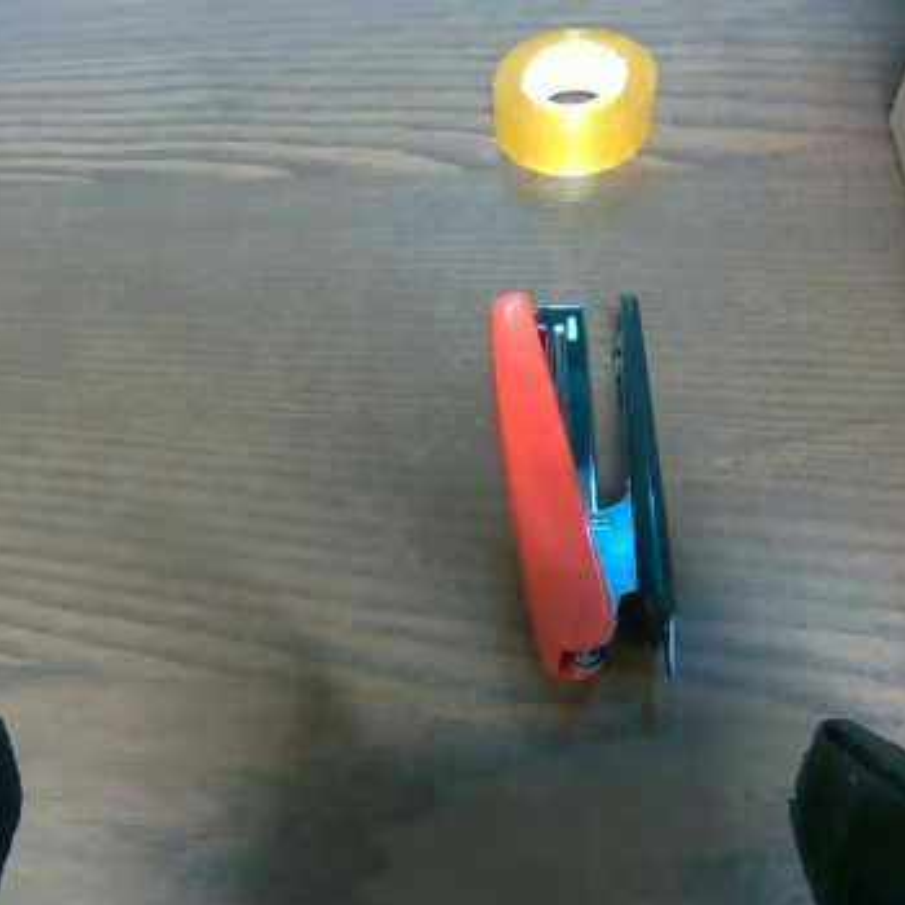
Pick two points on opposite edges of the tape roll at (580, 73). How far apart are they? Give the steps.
Physical span ~ 5.0 cm
Edges: (495, 102), (652, 102)
Span in pixels = 652 - 495 = 157 px
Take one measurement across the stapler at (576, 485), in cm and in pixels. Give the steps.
Physical span ~ 3.5 cm
Edges: (510, 494), (661, 474)
Span in pixels = sqrt((661 - 510)**2 + (494 - 474)**2) = 152 px
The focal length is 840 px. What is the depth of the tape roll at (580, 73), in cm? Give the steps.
Distance = focal length * physical span / span in pixels = 840 * 5.0 / 157 = 26.8 cm
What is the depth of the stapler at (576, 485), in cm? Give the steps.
Distance = focal length * physical span / span in pixels = 840 * 3.5 / 152 = 19.3 cm
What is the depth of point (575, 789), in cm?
17.7
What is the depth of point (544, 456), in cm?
19.4
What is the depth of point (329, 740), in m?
0.19
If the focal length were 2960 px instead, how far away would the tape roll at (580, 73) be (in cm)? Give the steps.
Distance = focal length * physical span / span in pixels = 2960 * 5.0 / 157 = 94.3 cm
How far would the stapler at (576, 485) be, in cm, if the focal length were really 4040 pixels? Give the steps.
Distance = focal length * physical span / span in pixels = 4040 * 3.5 / 152 = 93.0 cm
